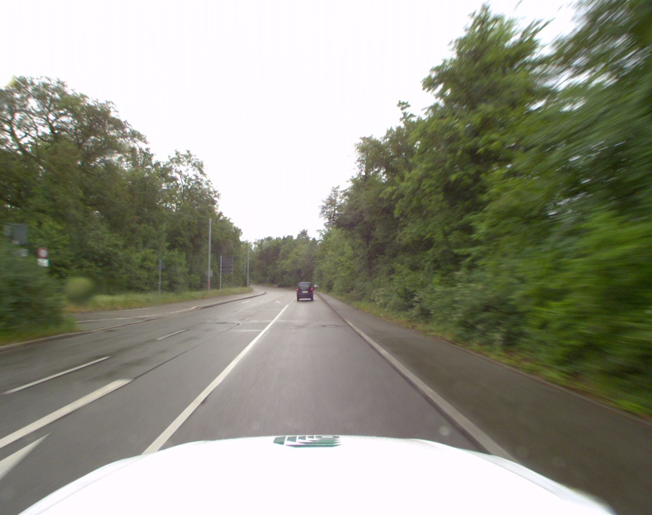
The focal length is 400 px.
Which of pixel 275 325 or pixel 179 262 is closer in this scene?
pixel 275 325

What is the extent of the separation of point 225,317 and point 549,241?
51.2ft

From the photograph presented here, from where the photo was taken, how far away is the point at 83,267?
86.7ft

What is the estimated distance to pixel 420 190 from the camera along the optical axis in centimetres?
1547

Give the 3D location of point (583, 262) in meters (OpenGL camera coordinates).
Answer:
(3.37, -0.09, -5.58)

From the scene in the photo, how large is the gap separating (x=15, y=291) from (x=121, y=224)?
2659cm

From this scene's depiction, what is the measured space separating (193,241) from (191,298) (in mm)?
14647

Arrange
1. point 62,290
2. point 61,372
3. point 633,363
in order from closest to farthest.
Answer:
point 633,363 → point 61,372 → point 62,290

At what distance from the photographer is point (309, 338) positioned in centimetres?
1182

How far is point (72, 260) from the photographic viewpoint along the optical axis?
24984 mm

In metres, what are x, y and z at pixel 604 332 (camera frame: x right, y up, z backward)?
(3.67, -1.00, -5.58)

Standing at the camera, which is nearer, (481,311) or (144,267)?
(481,311)

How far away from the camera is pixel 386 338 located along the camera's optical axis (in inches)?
432

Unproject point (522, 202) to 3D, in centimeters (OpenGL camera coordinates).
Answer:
(523, 143, -1135)

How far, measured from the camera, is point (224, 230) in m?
78.0

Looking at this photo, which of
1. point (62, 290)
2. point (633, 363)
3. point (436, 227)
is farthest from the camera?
point (436, 227)

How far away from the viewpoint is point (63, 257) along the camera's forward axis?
23.2 metres

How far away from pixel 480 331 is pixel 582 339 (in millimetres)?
4239

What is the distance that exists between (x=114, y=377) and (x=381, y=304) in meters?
15.9

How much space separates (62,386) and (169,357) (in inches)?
111

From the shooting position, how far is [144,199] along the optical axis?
138 ft

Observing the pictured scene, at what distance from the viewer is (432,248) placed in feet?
58.5
